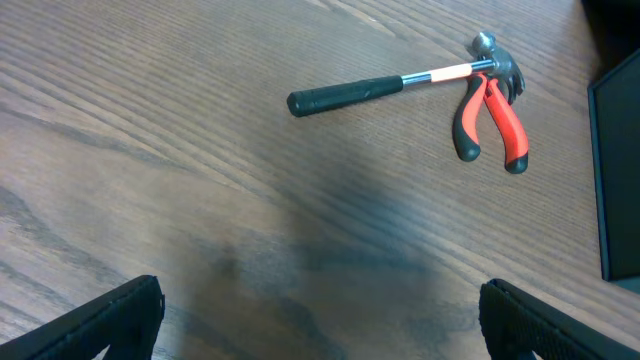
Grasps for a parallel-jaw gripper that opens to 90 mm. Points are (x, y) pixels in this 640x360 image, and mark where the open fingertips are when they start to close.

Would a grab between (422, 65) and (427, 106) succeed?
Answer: Yes

